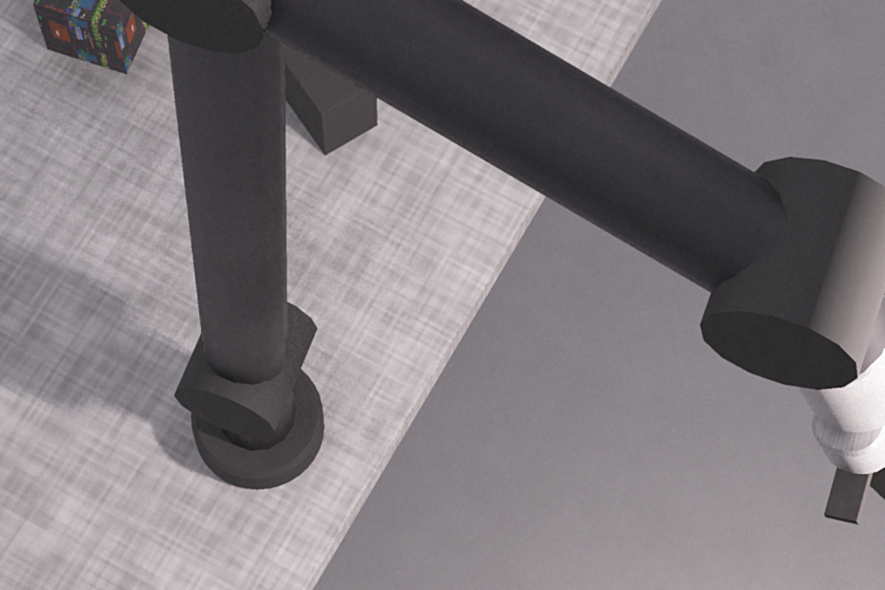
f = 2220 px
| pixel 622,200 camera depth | 3 ft. |
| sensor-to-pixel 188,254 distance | 6 ft. |
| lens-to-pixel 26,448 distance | 6 ft. |
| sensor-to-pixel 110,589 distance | 5 ft. |
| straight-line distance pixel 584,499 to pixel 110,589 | 3 ft. |
